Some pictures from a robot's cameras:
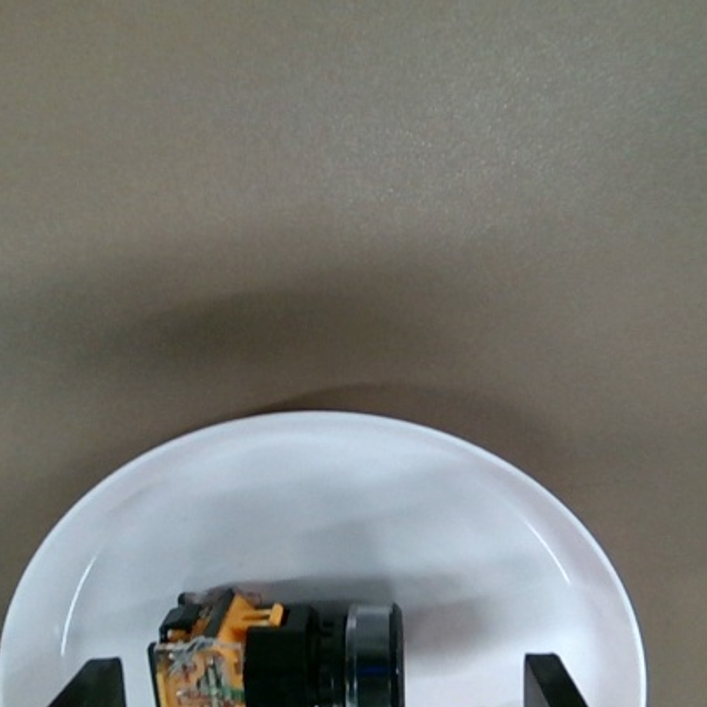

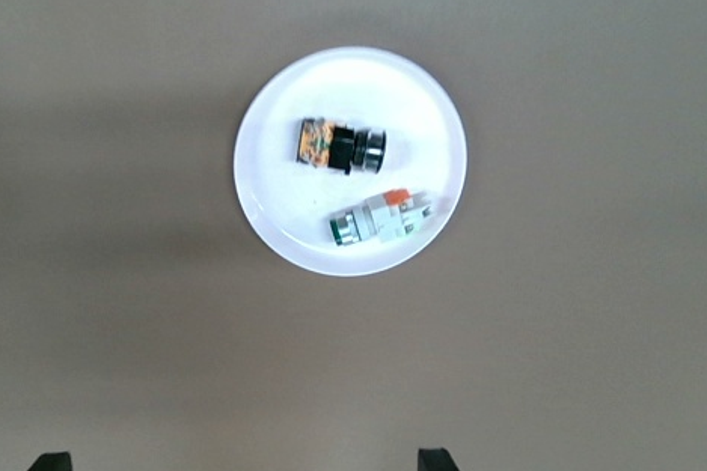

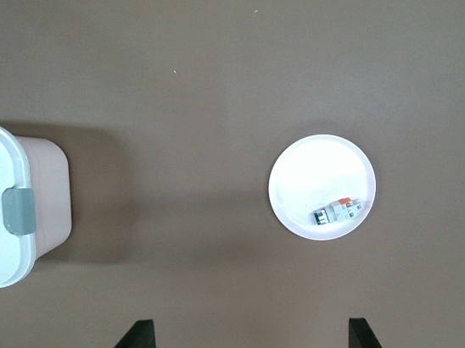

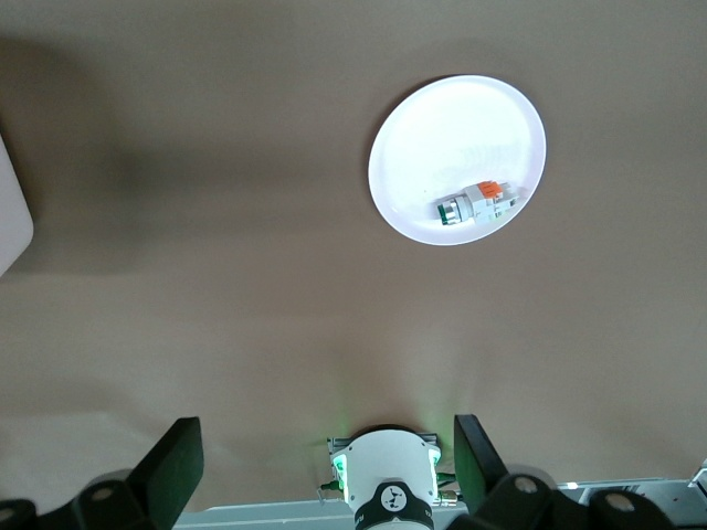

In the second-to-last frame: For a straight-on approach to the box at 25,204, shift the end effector 0.32 metres to the left and 0.03 metres up.
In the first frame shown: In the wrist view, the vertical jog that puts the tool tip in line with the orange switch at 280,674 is 0.01 metres down.
